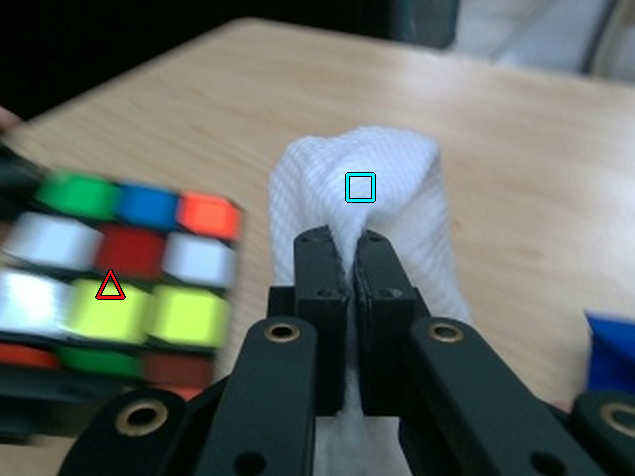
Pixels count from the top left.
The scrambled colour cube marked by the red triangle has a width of 0.05 metres.
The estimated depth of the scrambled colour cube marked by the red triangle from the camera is 0.11 metres.
